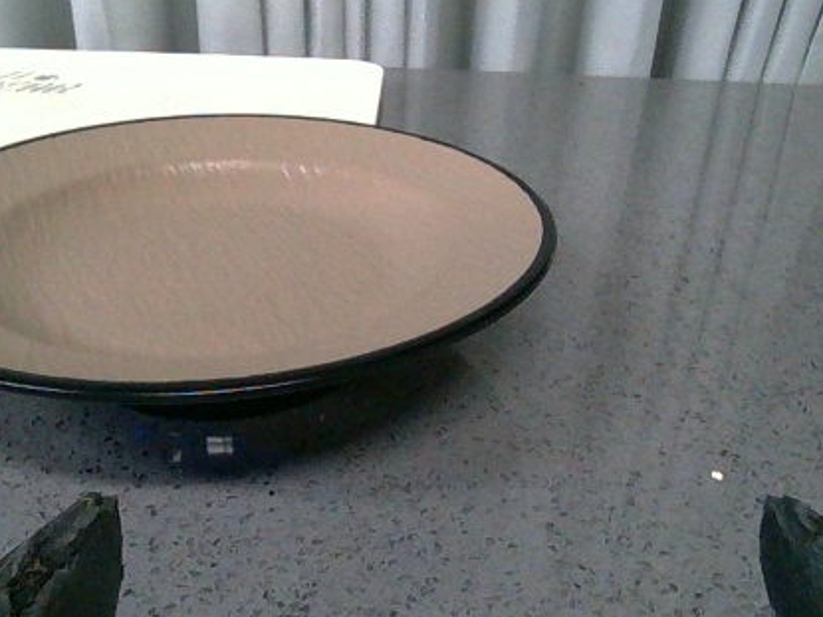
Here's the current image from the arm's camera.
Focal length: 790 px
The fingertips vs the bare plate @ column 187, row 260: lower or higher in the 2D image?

lower

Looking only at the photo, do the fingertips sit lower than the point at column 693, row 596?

no

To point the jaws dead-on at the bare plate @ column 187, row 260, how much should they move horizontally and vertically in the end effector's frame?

left: 0.072 m, then down: 0.053 m

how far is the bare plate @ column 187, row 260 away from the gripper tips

0.215 m

